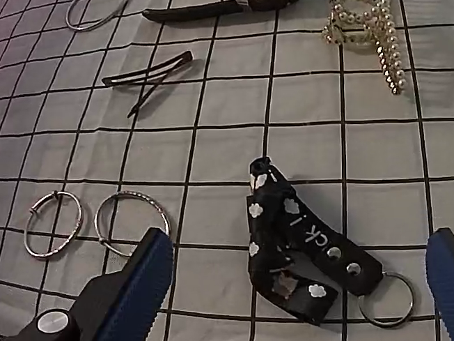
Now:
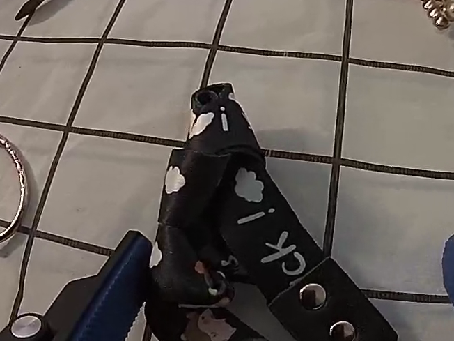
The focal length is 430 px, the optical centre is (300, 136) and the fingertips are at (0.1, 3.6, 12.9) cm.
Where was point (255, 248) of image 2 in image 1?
[300, 235]
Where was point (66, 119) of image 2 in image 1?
[184, 178]
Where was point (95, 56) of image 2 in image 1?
[192, 138]
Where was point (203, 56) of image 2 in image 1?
[261, 131]
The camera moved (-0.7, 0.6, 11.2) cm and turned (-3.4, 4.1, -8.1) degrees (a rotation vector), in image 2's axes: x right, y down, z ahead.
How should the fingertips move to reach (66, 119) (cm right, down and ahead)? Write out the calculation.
In image 1: (184, 178)
Lens distortion: too large to triangulate
Depth by eye ≈ 13.9 cm
Right of the camera ≈ -8.5 cm
Down from the camera ≈ -0.6 cm
Offset = (right, down, depth) - fingertips = (-8.5, -0.6, 13.9) - (0.1, 3.6, 12.9) = (-8.6, -4.2, 1.0) cm
Would the fingertips close on that exact spot? no
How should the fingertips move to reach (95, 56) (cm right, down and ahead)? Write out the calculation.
In image 1: (192, 138)
Lens distortion: too large to triangulate
Depth by eye ≈ 15.2 cm
Right of the camera ≈ -8.0 cm
Down from the camera ≈ -3.1 cm
Offset = (right, down, depth) - fingertips = (-8.0, -3.1, 15.2) - (0.1, 3.6, 12.9) = (-8.1, -6.7, 2.3) cm
Would the fingertips close on that exact spot? no
